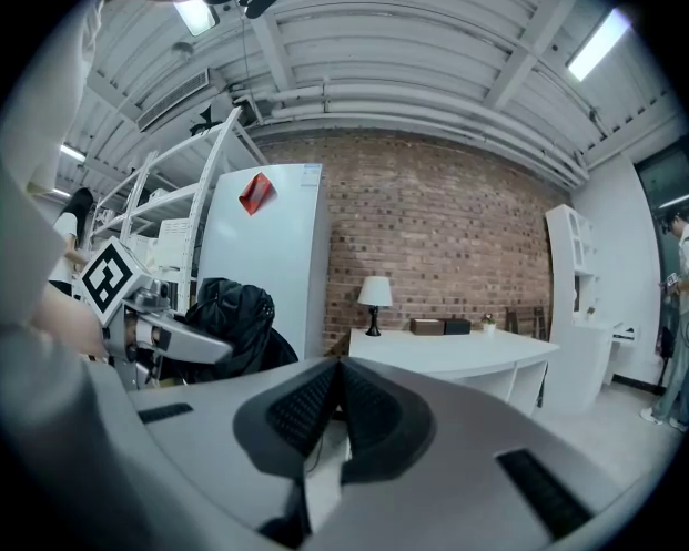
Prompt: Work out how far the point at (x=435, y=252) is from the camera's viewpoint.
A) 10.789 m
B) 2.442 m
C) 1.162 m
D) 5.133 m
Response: C) 1.162 m

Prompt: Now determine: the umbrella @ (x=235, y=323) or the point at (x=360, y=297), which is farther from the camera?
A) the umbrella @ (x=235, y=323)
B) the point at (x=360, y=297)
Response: B) the point at (x=360, y=297)

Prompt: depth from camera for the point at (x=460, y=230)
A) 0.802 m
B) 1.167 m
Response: B) 1.167 m

